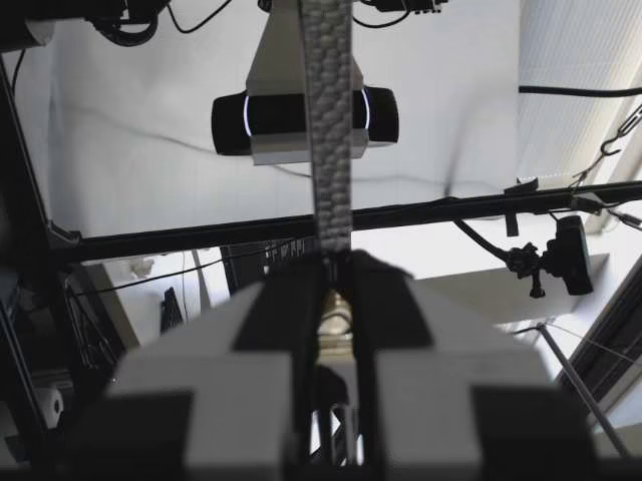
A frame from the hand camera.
| the spot at (109, 80) distance to camera | 82.4 centimeters |
| the spot at (97, 180) distance to camera | 84.3 centimeters |
| the spot at (55, 171) distance to camera | 77.9 centimeters |
